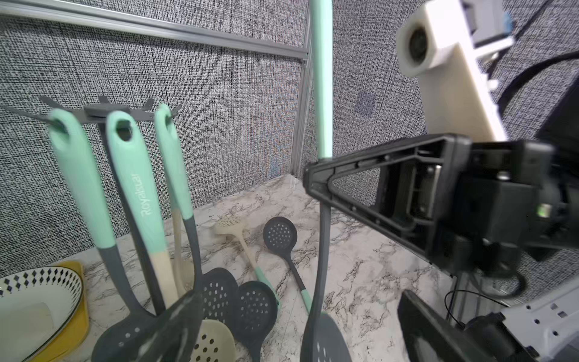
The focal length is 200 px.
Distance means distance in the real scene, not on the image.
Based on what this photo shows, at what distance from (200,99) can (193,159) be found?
0.571 feet

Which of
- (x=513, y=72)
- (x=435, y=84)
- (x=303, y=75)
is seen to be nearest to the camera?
(x=435, y=84)

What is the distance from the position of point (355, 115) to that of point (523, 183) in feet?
2.214

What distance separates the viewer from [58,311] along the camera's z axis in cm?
37.6

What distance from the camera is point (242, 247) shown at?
21.26 inches

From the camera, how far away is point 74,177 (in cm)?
13.5

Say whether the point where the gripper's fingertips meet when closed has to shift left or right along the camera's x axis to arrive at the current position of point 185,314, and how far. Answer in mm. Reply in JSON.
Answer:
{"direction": "left", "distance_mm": 45}

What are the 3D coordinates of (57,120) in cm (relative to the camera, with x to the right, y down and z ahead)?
(-14.5, -3.6, 12.2)

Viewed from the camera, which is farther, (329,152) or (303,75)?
(303,75)

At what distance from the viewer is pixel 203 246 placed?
54.8 cm

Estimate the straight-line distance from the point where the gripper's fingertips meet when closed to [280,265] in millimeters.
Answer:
471

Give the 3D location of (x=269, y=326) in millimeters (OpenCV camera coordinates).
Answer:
(-53, 265, 402)

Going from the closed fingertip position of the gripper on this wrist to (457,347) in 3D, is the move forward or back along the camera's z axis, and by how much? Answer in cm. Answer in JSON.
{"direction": "back", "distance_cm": 3.4}

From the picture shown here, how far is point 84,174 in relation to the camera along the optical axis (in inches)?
5.35

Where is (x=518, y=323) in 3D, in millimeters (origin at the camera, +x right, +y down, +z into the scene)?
(342, 200, 310)

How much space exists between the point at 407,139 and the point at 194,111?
0.617 metres

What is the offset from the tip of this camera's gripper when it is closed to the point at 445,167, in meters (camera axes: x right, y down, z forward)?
(0.080, -0.059, 0.013)

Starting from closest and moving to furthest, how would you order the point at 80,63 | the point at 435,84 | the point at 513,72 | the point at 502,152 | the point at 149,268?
the point at 502,152
the point at 435,84
the point at 149,268
the point at 80,63
the point at 513,72

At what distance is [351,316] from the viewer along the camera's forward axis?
45.4 cm

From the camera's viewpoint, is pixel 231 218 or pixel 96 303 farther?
pixel 231 218

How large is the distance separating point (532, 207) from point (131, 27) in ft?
1.985

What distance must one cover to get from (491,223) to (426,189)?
0.030m

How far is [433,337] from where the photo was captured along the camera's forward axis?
0.070 metres

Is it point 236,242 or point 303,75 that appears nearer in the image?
point 236,242

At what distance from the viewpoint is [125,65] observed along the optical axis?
447 millimetres

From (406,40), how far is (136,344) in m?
0.194

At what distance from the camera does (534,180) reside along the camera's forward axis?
9.4 cm
